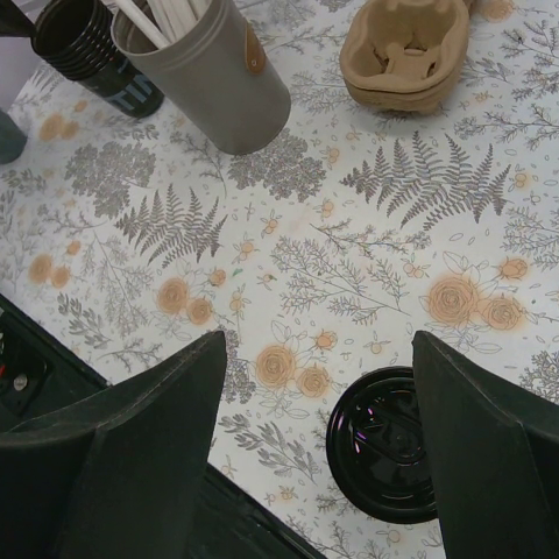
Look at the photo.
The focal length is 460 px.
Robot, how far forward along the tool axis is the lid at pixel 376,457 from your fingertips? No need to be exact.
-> 2 centimeters
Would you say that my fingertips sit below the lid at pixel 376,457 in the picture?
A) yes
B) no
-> B
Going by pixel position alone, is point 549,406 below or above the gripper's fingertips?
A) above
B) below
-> B
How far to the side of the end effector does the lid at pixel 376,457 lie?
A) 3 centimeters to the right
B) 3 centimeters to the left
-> A
